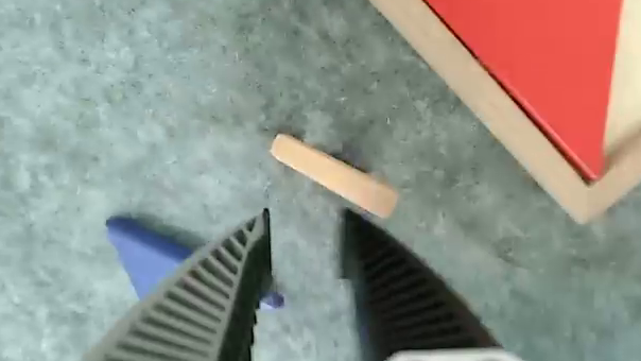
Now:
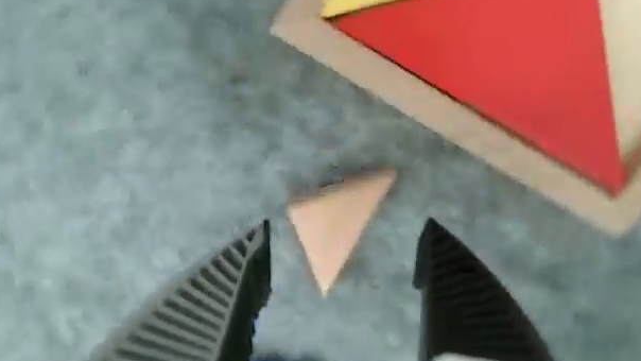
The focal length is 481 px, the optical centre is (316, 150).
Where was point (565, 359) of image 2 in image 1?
[500, 332]
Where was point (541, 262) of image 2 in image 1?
[504, 233]
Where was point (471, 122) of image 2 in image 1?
[481, 80]
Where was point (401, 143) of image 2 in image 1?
[411, 87]
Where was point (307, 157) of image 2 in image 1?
[319, 78]
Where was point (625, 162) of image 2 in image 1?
[608, 152]
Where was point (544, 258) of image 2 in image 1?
[508, 229]
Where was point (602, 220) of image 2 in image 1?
[571, 202]
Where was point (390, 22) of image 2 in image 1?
out of view
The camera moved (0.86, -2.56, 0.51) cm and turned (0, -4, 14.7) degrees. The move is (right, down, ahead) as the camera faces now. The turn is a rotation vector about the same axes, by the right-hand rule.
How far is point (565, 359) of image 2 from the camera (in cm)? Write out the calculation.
Same point in image 1: (500, 332)
Lens distortion: small
Corrected for the turn = (500, 332) rotated by (0, 4, -14.7) degrees = (581, 279)
Shift in y = 279 − 359 = -80 px
Pixels from centre = 279 − 150 = 129 px
Depth = (focal length × move down − pixels from centre × move ahead) ÷ shift = (481 × (-2.56) − 129 × 0.51) ÷ (-80) = (-1231.36 − 65.79) ÷ (-80) = -1297.15 ÷ (-80) = 16.2 cm
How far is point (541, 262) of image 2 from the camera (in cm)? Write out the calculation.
Same point in image 1: (504, 233)
Lens distortion: small
Corrected for the turn = (504, 233) rotated by (0, 4, -14.7) degrees = (559, 179)
Shift in y = 179 − 262 = -83 px
Pixels from centre = 179 − 150 = 29 px
Depth = (focal length × move down − pixels from centre × move ahead) ÷ shift = (481 × (-2.56) − 29 × 0.51) ÷ (-83) = (-1231.36 − 14.79) ÷ (-83) = -1246.15 ÷ (-83) = 15.0 cm
